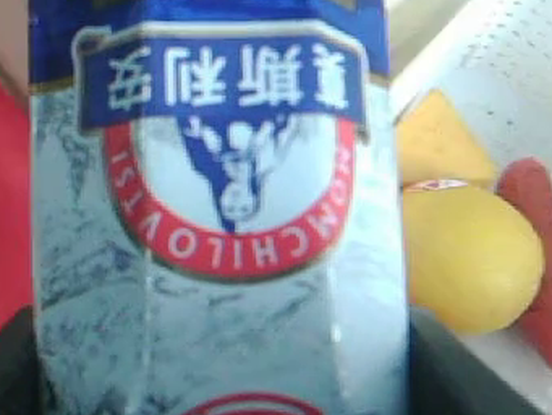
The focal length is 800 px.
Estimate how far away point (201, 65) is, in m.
0.094
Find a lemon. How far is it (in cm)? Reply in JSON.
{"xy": [475, 261], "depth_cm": 30.3}
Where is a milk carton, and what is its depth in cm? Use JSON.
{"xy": [219, 282], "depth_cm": 9.1}
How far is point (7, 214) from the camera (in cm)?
31.6
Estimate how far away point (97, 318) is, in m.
0.093
